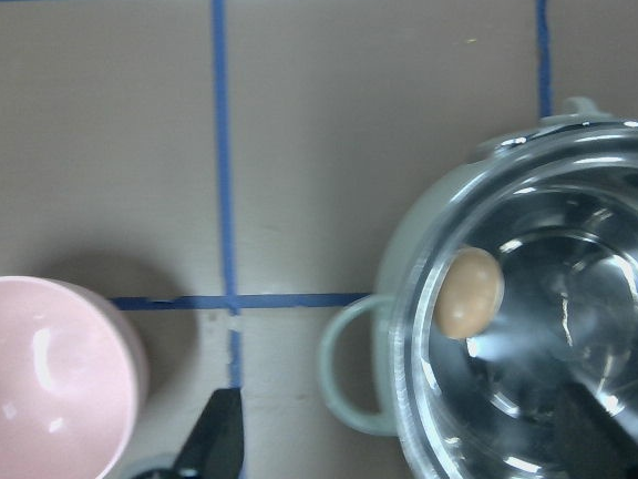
Q1. Is the brown egg less than 40 centimetres from the gripper's fingertips?
A1. yes

Q2. For the pink bowl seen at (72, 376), what's the left/right correction for the gripper?
A2. The left/right gap between the gripper fingers and the pink bowl measures 23.1 centimetres to the left.

Q3. The pink bowl: how far in front of the fingers, along the direction the hand points?
A3. The forward offset of the pink bowl from the gripper's fingertips along the approach axis is 22.7 centimetres.

